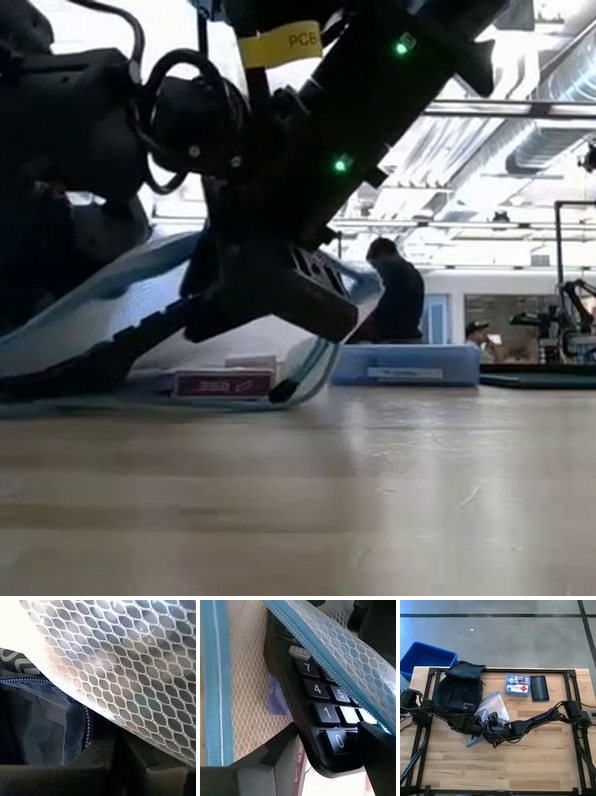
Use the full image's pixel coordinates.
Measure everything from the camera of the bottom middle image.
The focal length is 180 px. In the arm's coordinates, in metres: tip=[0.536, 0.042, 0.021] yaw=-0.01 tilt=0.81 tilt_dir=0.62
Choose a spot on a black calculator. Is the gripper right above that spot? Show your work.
Black calculator: at (324, 703)
Spot straight below the gripper: (330, 728)
Error right in the image ≈ -0.009 m
Error up in the image ≈ 0.015 m
Image right, in the arm's axes = (cos(yaw), sin(yaw)) = (cos(-0.01), sin(-0.01)) = (1.000, -0.010)
Image up, in the arm's axes = (-sin(yaw), cos(yaw)) = (0.010, 1.000)
Move = error right × image right + error up × image up = -0.009 × (1.000, -0.010) + 0.015 × (0.010, 1.000) = (-0.009, 0.015) m
New position = tip + move = (0.536, 0.042) + (-0.009, 0.015) = (0.527, 0.057) m
Length of the move = √((-0.009)² + 0.015²) = 0.017 m
Lined up (within 0.02 m)? 0.017 < 0.02, so yes
